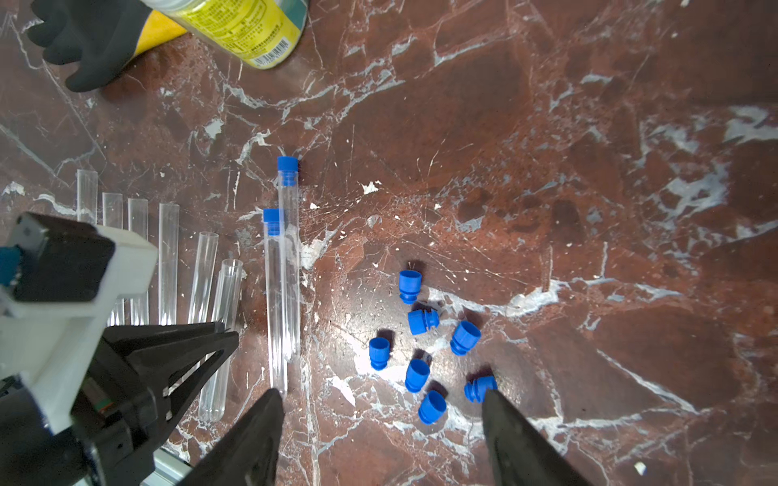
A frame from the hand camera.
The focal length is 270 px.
Prompt: Looking down the gripper's axis, how far ahead of the tips is the blue stopper located at (287,166)?
[A] 7 centimetres [B] 63 centimetres [C] 31 centimetres [D] 15 centimetres
Response: [D] 15 centimetres

Prompt: how far is the blue stopper located at (287,166) off the gripper centerline, left or right?
[A] right 7 centimetres [B] left 7 centimetres
Response: [B] left 7 centimetres

Prompt: In the camera on the hand, the blue stopper located at (287,166) is how much up or down from the gripper center line?
[A] up 4 centimetres [B] down 4 centimetres
Response: [A] up 4 centimetres

